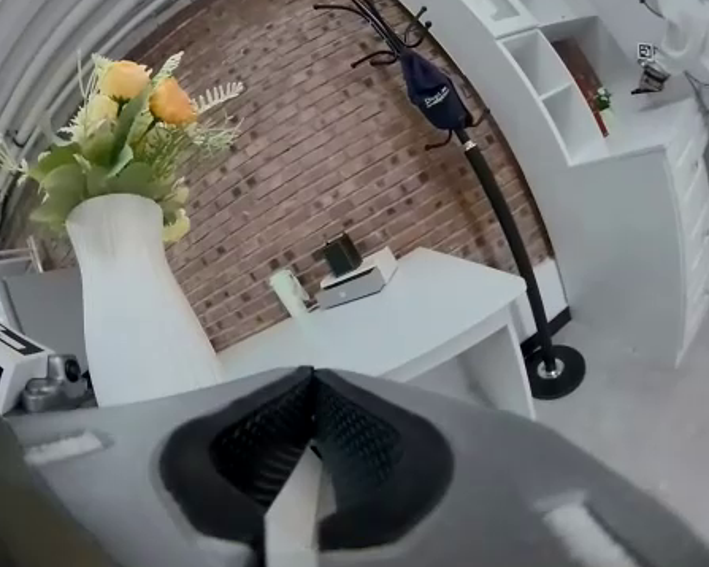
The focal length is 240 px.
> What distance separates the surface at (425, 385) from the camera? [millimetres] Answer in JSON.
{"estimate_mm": 1045}
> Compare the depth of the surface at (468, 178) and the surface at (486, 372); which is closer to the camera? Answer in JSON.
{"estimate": "surface at (486, 372)"}
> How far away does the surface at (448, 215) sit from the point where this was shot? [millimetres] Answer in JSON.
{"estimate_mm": 992}
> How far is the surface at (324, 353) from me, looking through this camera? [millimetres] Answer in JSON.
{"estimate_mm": 565}
